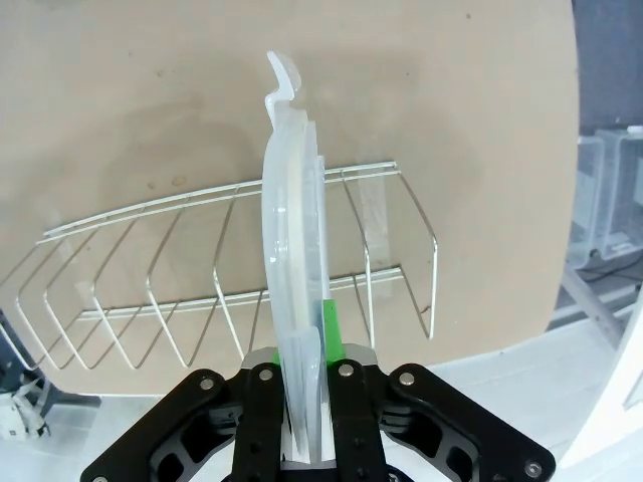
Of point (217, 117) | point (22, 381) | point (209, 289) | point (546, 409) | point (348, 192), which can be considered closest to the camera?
point (217, 117)

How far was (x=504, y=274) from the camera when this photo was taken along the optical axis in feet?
0.975

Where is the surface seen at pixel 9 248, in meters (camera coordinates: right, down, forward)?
(-0.304, 0.000, 0.263)

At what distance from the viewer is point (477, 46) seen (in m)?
0.208

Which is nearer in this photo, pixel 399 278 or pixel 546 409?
pixel 399 278

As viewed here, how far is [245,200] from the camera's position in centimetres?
25.5

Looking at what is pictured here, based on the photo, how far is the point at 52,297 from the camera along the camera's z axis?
291 mm

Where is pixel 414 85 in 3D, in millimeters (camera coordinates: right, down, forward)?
(61, -108, 221)

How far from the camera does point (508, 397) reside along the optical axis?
1290 mm

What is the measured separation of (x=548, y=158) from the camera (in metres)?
0.247

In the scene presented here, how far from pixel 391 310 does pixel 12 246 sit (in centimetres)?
36.5

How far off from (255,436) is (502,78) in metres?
0.259

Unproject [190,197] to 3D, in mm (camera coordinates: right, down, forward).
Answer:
(-95, -37, 252)

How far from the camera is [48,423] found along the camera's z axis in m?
1.457

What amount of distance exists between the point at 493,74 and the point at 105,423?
1903mm

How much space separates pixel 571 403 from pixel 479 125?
148.0cm

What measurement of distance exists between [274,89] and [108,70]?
12.2cm

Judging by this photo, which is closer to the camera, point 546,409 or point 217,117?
point 217,117

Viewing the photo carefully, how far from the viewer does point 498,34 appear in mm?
203

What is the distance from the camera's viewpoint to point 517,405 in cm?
123.8

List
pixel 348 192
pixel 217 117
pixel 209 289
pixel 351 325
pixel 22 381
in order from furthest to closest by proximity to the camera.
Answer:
1. pixel 22 381
2. pixel 351 325
3. pixel 209 289
4. pixel 348 192
5. pixel 217 117

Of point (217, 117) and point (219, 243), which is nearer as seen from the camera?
point (217, 117)

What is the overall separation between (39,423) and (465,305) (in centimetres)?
179.6
